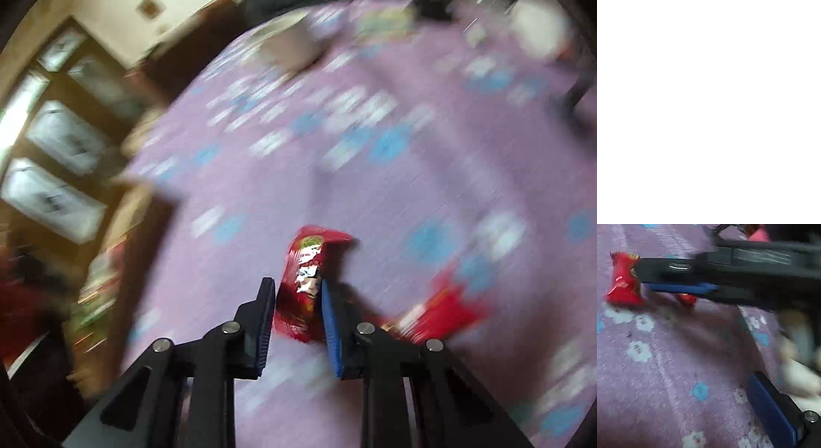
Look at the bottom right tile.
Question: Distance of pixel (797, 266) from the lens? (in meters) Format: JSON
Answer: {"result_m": 0.102}

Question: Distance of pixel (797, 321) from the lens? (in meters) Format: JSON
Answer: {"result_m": 0.139}

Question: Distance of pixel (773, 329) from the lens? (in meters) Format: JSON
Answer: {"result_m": 0.384}

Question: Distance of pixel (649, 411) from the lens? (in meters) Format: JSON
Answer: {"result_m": 0.133}

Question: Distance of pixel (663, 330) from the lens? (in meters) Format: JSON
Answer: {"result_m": 0.180}

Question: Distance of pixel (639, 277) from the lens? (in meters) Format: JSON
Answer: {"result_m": 0.154}

